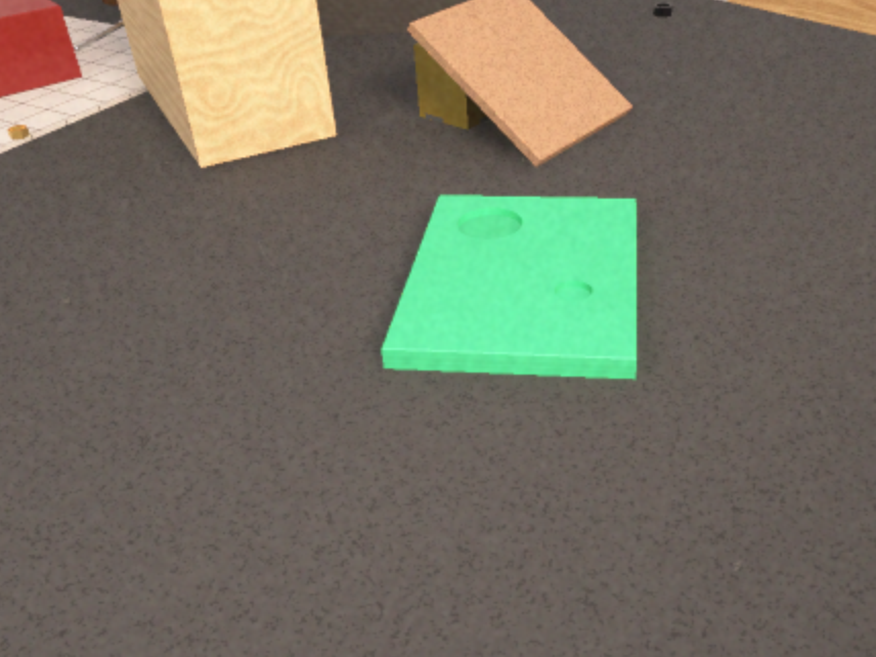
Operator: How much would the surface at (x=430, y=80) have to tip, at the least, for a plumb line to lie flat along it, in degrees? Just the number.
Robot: 0
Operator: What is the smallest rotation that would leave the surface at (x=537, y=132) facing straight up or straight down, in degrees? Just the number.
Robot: 34
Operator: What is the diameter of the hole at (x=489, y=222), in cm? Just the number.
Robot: 2.9
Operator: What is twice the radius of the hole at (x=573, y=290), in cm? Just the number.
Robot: 1.5
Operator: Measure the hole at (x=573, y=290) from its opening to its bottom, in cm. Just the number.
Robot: 0.3
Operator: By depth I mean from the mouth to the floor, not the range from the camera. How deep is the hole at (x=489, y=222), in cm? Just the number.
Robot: 0.4
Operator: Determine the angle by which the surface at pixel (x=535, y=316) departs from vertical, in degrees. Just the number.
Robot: 90
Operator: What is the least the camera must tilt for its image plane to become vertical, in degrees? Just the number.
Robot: 34
